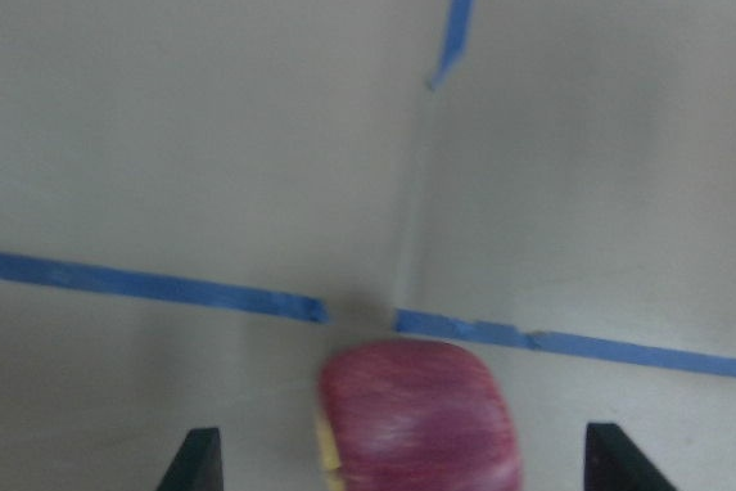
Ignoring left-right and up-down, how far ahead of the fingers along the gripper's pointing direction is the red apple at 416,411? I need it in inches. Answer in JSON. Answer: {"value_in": 2.0}
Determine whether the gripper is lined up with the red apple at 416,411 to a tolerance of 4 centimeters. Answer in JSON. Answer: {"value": true}
